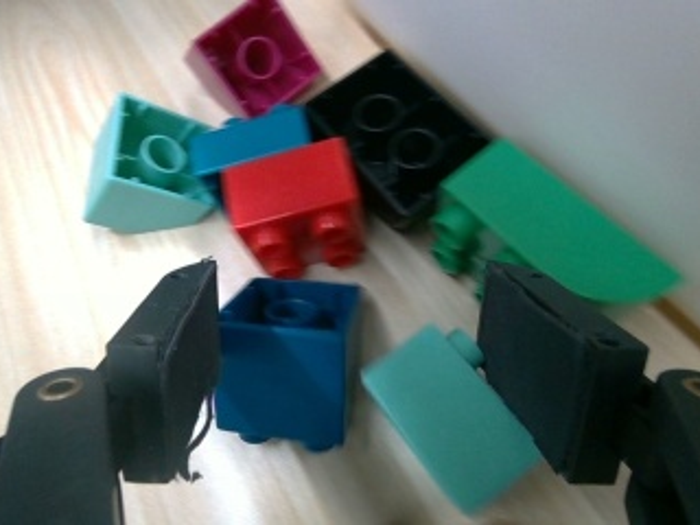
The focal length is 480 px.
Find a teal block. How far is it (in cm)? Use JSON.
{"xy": [145, 197], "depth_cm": 14.0}
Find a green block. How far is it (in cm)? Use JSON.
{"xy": [504, 195], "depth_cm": 10.6}
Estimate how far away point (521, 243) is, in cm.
10.1
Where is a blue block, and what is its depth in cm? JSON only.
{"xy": [287, 320], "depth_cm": 11.7}
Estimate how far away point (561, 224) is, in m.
0.10
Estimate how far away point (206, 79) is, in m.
0.16
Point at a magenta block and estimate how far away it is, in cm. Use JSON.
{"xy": [252, 60], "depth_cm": 16.0}
